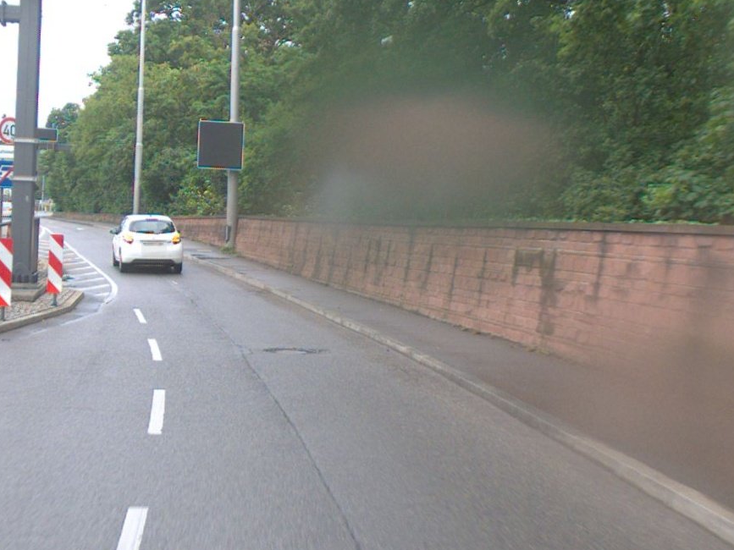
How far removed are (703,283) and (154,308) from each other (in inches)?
590

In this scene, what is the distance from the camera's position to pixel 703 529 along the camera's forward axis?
317 inches

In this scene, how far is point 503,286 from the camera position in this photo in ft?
65.6

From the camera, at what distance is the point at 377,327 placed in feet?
73.6

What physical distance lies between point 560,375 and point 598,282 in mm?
1157

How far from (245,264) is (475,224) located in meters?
17.1

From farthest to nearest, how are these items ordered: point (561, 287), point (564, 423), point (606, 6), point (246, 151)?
1. point (246, 151)
2. point (606, 6)
3. point (561, 287)
4. point (564, 423)

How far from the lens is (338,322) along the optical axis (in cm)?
2365

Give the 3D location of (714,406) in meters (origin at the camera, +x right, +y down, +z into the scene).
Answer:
(3.25, 1.18, 13.08)

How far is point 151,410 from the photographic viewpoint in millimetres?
13303

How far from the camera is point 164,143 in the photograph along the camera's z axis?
79143 mm

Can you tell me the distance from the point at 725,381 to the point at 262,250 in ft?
92.0

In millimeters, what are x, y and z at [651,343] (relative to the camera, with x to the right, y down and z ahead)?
(3017, 685, 14800)

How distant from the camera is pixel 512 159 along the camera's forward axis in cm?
2587

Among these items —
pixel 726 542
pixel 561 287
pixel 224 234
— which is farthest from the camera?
pixel 224 234

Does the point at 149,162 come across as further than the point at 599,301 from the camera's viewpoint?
Yes

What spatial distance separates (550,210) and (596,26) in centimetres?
339

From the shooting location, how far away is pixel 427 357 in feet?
59.8

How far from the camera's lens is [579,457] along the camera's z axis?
10661 mm

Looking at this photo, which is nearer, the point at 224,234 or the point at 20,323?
the point at 20,323

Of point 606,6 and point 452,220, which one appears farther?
point 452,220

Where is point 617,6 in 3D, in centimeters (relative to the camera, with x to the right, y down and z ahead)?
(363, -373, 2010)

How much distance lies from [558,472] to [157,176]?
64.4 meters
